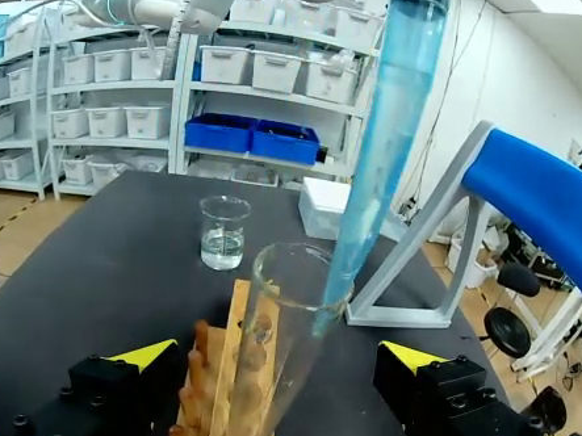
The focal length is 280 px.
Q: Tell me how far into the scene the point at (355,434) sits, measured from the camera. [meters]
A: It's about 0.189 meters away.
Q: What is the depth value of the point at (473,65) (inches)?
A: Approximately 75.0 inches.
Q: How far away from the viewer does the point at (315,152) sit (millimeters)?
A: Maybe 1694 millimeters.
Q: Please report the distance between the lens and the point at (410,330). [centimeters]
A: 32.2 centimeters, roughly.
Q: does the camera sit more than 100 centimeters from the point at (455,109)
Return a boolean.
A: true
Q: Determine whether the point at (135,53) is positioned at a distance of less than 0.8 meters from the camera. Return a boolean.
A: false
